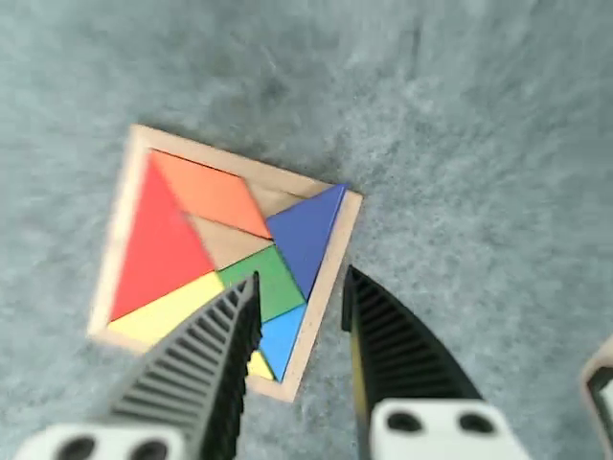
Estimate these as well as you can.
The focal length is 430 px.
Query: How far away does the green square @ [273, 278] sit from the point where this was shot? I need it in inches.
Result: Roughly 9.3 in
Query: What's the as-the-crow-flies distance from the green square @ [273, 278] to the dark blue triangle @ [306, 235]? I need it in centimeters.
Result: Roughly 3.1 cm
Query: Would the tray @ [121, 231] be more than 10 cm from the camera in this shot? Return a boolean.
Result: True
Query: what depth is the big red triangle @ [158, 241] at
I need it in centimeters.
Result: Roughly 23.7 cm
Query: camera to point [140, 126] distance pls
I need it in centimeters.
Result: Roughly 23.0 cm
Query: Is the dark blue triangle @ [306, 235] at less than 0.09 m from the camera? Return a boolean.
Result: False
